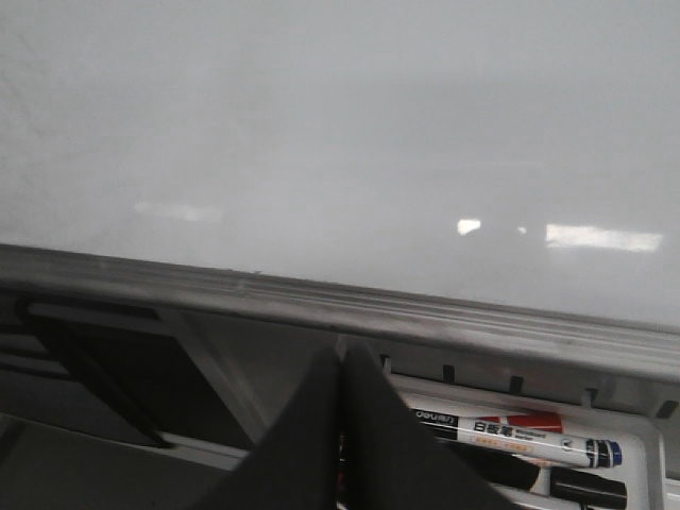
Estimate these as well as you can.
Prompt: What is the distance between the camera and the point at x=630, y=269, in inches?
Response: 7.2 inches

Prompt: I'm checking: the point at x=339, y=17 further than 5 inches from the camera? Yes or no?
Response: Yes

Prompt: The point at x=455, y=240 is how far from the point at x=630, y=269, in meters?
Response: 0.061 meters

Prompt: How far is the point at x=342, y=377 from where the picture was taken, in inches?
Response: 3.8 inches

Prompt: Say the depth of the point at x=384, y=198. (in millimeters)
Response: 207 millimeters

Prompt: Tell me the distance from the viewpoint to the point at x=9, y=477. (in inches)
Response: 45.4 inches

